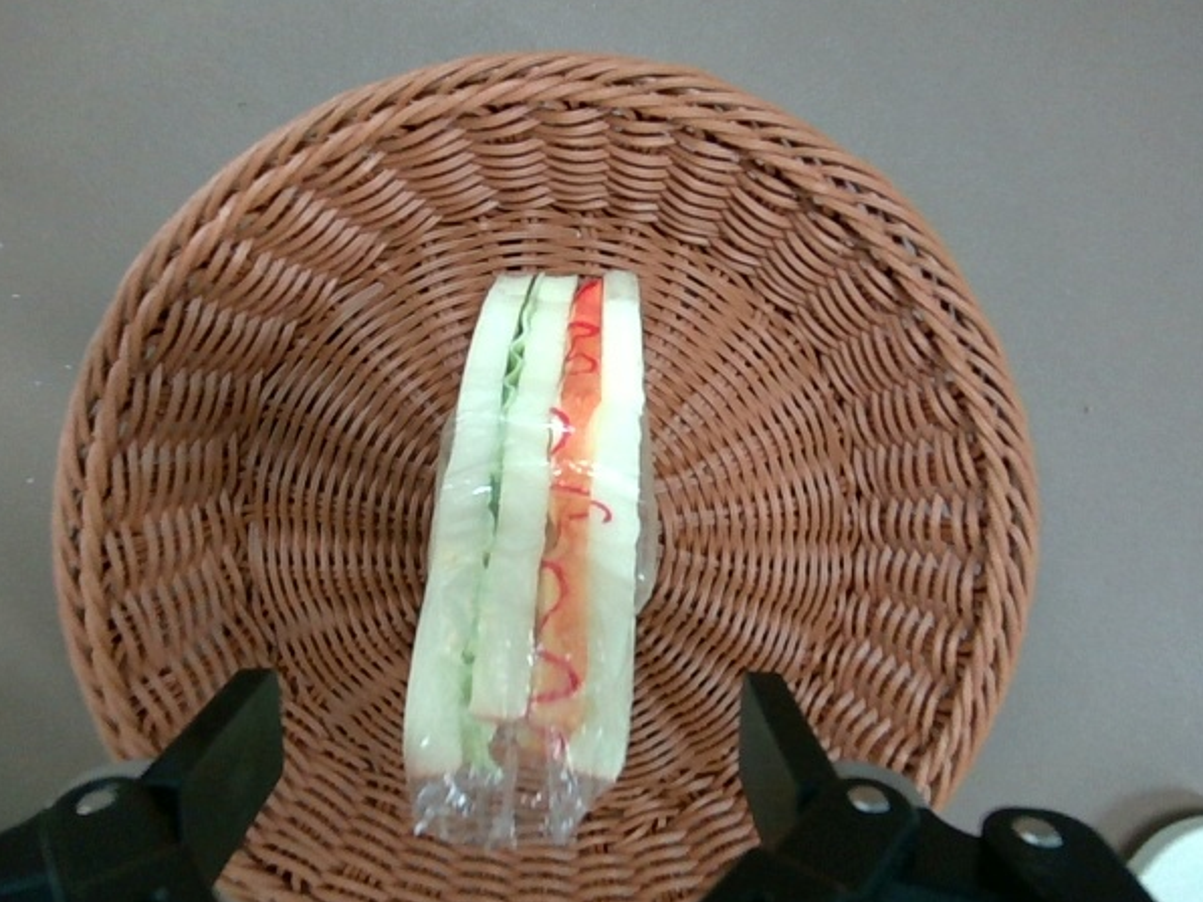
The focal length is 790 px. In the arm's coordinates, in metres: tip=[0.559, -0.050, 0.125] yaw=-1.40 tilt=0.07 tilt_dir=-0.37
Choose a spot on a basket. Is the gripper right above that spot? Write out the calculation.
Basket: at (844, 489)
Spot straight below the gripper: (516, 684)
Offset right in the image ≈ 0.114 m
Offset up in the image ≈ 0.018 m
Image right, in the arm's axes = (cos(yaw), sin(yaw)) = (cos(-1.40), sin(-1.40)) = (0.170, -0.985)
Image up, in the arm's axes = (-sin(yaw), cos(yaw)) = (0.985, 0.170)
Move = offset right × image right + offset up × image up = 0.114 × (0.170, -0.985) + 0.018 × (0.985, 0.170) = (0.037, -0.109) m
Target = tip + move = (0.559, -0.050) + (0.037, -0.109) = (0.596, -0.159) m
Length of the move = √(0.037² + (-0.109)²) = 0.115 m
Lined up (within 0.02 m)? 0.115 ≥ 0.02, so no
